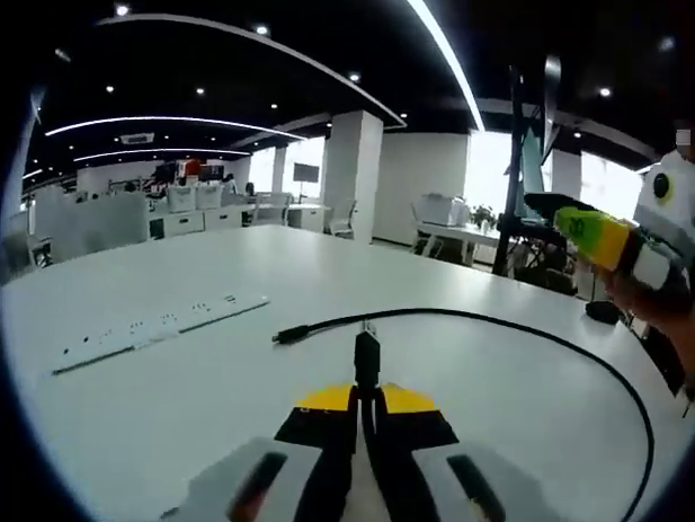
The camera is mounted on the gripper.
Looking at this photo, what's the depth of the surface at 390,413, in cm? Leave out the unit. 7.8
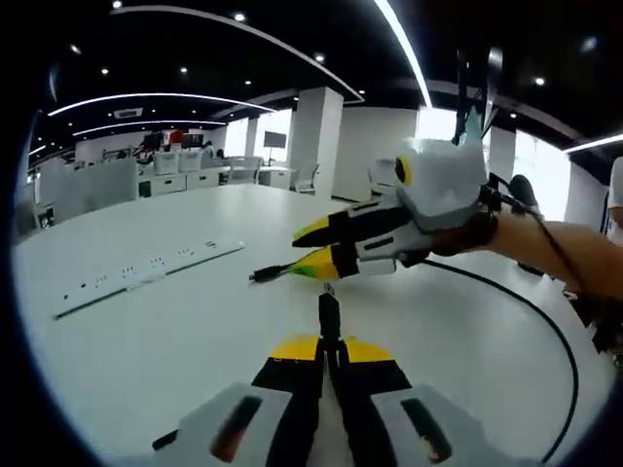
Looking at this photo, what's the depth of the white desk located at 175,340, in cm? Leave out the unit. 10.8
